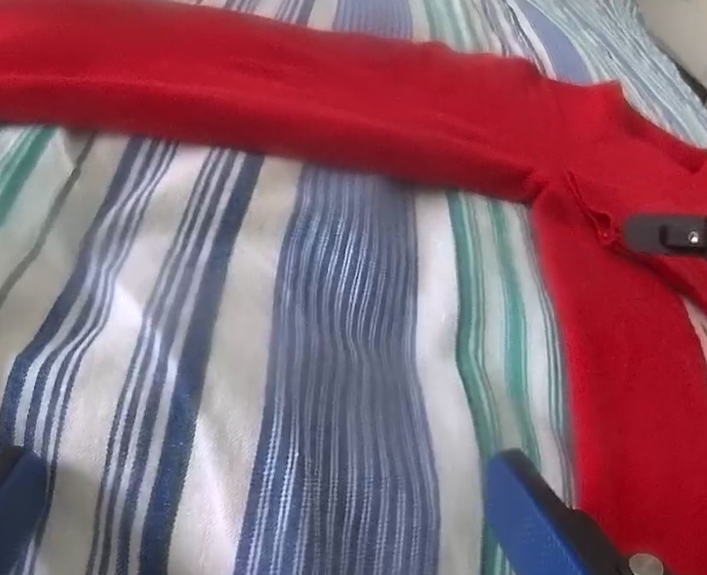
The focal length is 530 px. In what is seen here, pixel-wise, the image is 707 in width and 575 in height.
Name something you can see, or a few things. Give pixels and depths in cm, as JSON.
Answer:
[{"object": "red knitted sweater", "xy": [686, 352], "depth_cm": 22.1}, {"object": "striped bedspread", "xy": [181, 352], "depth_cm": 12.0}]

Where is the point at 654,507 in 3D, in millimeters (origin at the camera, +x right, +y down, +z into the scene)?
(107, 73, 150)

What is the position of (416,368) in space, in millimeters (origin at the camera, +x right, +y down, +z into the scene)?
(19, 23, 152)

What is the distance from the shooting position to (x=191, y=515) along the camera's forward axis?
3.84 inches

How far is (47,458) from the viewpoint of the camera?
90 mm

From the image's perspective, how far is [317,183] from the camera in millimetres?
184

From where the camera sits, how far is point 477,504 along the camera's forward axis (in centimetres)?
13.2

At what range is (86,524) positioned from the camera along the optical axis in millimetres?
86

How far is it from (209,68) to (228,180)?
65mm

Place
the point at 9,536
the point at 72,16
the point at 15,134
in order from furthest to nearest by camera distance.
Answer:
the point at 72,16, the point at 15,134, the point at 9,536

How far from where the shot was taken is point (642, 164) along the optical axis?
0.348m

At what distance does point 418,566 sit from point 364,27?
278mm

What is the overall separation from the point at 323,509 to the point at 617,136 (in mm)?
361

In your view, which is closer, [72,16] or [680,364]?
[72,16]

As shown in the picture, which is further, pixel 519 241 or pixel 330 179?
pixel 519 241

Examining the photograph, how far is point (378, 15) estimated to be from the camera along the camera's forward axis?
12.15 inches

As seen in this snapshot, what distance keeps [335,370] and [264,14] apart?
202 mm

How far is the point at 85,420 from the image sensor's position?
0.098m
